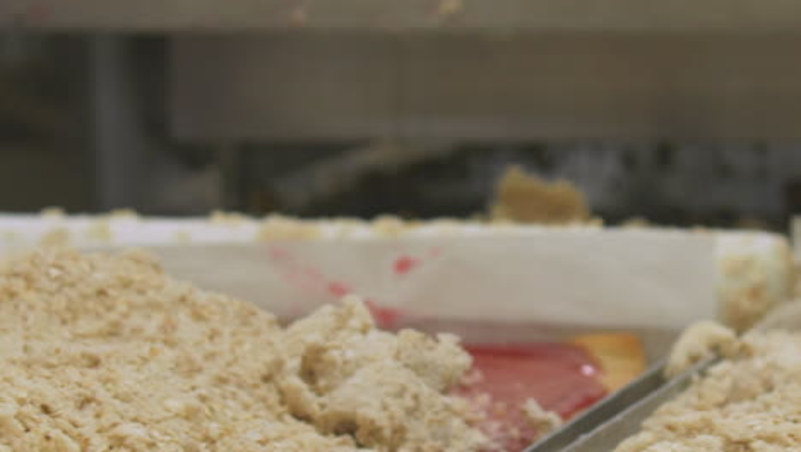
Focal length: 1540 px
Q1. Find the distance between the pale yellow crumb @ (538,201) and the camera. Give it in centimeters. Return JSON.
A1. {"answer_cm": 61.7}

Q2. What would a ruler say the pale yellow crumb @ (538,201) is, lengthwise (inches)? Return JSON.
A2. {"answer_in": 1.5}

